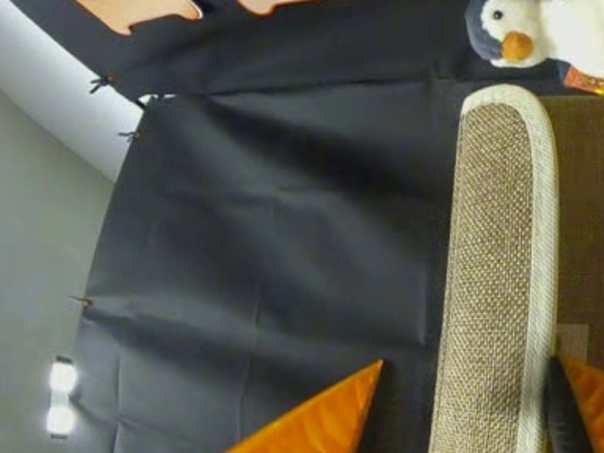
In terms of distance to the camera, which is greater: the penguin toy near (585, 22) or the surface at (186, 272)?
the surface at (186, 272)

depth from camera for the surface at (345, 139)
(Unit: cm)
109.5 centimeters

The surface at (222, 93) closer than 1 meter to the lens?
no

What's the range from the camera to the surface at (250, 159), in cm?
122.6 centimeters

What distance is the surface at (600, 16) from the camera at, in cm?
36.0 centimeters

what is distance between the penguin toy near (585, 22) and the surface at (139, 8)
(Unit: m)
0.930 meters

